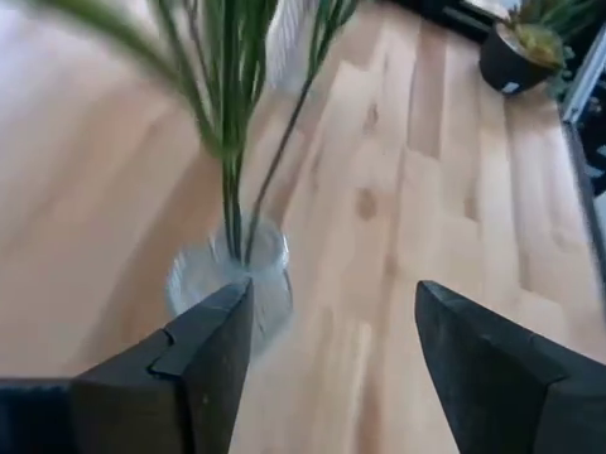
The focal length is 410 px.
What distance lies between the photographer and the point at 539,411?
0.060m

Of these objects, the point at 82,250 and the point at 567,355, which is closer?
the point at 567,355

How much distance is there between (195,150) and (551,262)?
349 mm

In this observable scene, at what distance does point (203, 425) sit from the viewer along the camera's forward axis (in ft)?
0.227

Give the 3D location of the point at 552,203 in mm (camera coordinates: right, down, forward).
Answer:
(275, -26, 448)

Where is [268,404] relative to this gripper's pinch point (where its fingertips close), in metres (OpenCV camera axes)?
(-0.031, 0.088, 0.138)

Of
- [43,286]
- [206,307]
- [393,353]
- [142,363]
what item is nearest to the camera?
[142,363]

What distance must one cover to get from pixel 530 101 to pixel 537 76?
0.051 meters

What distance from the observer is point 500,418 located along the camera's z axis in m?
0.070

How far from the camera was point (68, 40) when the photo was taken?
36.4cm

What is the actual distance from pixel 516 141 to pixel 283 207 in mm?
333

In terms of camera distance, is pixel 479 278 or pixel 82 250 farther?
pixel 479 278

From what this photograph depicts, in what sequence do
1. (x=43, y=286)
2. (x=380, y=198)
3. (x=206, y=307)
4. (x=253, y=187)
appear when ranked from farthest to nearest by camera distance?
(x=380, y=198), (x=253, y=187), (x=43, y=286), (x=206, y=307)

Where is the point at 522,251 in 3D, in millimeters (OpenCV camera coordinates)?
(210, 24, 390)

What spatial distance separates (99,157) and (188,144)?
0.070m

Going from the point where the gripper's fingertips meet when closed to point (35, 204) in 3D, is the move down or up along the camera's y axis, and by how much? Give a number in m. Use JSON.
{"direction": "up", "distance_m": 0.035}

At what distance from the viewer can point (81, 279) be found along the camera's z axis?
25.5cm

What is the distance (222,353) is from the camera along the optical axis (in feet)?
0.254

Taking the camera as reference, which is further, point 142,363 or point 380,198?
point 380,198

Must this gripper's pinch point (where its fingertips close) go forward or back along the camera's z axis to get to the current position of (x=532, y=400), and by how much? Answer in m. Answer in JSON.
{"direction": "back", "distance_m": 0.048}

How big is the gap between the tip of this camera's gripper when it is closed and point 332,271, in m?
0.206

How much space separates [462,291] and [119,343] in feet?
0.862

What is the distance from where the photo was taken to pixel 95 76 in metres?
0.352

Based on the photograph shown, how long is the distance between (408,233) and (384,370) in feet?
0.416

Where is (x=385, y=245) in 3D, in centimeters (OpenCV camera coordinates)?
(7.0, 1.5, 34.4)

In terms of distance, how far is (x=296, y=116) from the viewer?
398mm

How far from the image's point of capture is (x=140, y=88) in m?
0.359
